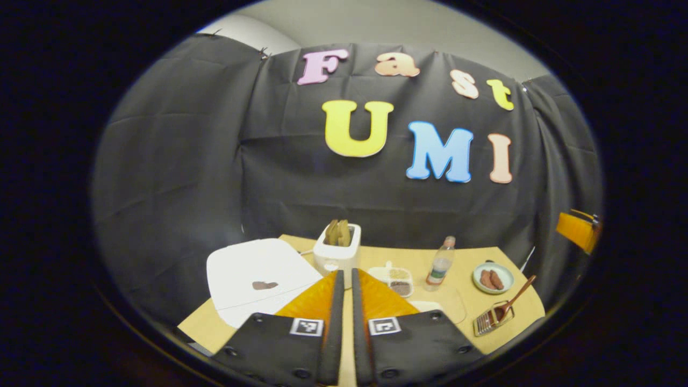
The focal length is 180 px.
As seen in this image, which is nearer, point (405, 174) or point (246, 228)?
point (405, 174)

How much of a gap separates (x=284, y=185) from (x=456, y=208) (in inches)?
37.40

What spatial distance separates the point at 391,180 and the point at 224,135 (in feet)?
3.168

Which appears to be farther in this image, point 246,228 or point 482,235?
point 246,228

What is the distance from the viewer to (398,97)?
2.335 feet

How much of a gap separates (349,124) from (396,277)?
0.817 m

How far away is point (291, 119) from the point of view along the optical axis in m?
0.822

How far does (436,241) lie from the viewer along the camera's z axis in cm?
84.9

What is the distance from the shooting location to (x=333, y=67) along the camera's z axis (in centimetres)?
71.5

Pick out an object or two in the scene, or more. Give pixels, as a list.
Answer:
- table [473,311]

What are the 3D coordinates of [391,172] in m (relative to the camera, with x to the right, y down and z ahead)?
(0.222, -0.135, 0.813)

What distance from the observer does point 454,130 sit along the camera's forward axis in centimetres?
69.1

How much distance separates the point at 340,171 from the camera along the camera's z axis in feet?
2.791

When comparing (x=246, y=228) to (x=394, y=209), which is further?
(x=246, y=228)

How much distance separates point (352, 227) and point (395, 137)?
52.6 cm

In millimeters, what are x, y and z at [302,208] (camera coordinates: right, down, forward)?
(-243, 71, 922)

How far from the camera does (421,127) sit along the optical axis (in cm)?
73.3

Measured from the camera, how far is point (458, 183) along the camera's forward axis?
0.749 metres
